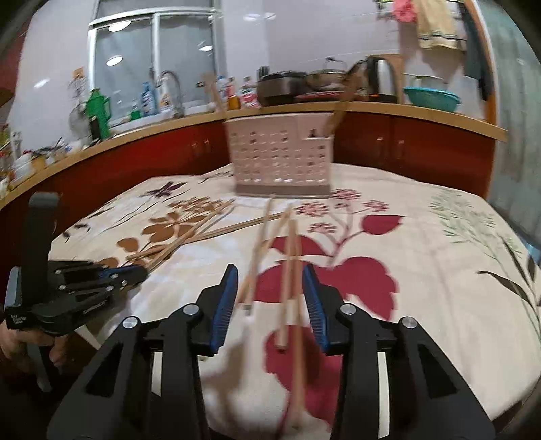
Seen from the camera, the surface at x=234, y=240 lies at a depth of 27 centimeters.
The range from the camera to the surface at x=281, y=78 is 102 centimeters.
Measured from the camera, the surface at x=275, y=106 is 96 centimeters away.
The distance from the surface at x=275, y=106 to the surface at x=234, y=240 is 92 centimeters.
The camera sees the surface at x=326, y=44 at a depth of 105 centimeters.
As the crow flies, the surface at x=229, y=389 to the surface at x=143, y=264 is 20 centimeters.
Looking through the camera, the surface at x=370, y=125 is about 62 centimeters away.
